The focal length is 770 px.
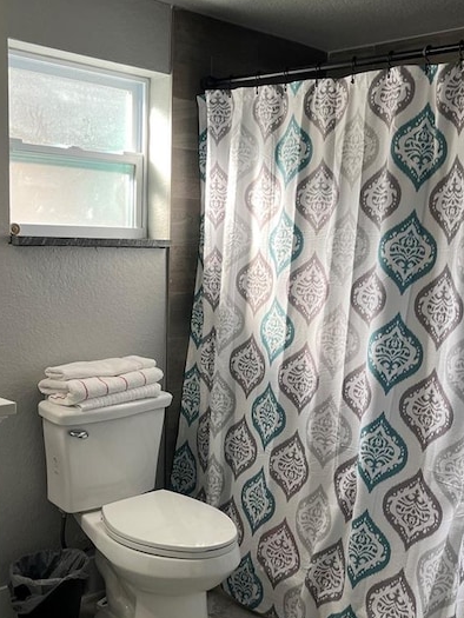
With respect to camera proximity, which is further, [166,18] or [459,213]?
[166,18]

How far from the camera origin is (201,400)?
303cm

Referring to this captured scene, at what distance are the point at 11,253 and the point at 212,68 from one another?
113cm

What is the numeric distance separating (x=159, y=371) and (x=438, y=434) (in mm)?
1053

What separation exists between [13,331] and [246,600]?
4.28 ft

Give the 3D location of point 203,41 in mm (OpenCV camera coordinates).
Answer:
(-112, -1043, 3038)

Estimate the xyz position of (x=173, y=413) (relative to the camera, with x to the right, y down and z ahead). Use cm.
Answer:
(-24, 42, 311)

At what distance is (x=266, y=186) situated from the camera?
9.10 feet

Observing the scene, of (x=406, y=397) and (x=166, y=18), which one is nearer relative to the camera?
(x=406, y=397)

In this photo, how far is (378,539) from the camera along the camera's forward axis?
94.6 inches

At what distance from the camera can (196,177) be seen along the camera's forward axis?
3.08 meters

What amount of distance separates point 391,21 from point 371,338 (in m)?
1.41

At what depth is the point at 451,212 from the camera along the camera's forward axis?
7.30 feet

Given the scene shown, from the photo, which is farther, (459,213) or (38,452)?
(38,452)

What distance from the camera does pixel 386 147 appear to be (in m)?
2.36

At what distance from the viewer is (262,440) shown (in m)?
2.81

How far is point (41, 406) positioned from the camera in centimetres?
262

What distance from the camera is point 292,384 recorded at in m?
2.70

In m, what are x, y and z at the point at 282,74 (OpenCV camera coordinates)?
(0.18, -0.84, 2.80)

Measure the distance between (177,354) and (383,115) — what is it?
126cm

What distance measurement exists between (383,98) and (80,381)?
52.6 inches
